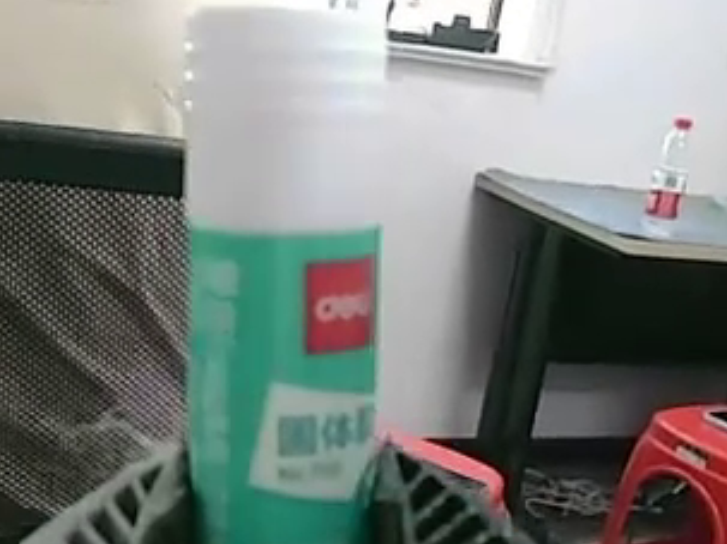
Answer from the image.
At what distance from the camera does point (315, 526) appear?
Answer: 11.8 cm
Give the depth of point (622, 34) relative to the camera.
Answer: 233.1 cm
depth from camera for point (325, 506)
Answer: 11.8 cm
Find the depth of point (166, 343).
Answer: 70.8 cm
